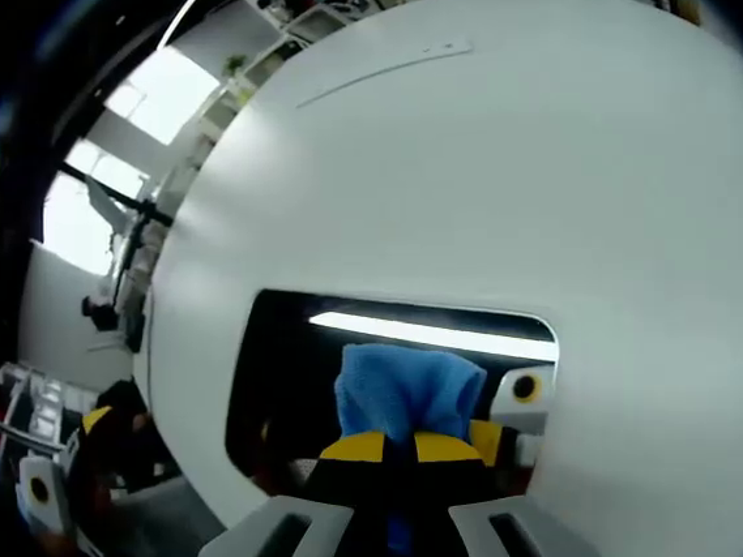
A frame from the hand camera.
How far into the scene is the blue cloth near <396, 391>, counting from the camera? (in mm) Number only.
107

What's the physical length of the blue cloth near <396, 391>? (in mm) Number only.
60

